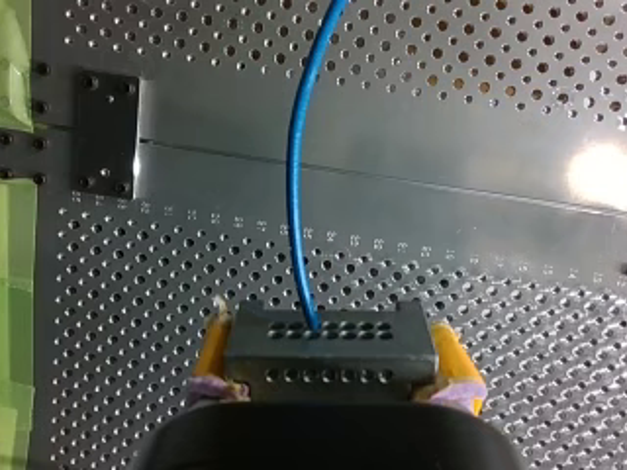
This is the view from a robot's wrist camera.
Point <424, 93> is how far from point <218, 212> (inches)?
roughly 7.6 in
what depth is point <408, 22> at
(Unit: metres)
roughly 0.452 m
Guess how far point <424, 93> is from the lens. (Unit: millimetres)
roughly 461 mm
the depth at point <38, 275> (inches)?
roughly 20.7 in
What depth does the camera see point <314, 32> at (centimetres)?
roughly 45.9 cm
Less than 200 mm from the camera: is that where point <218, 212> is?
no
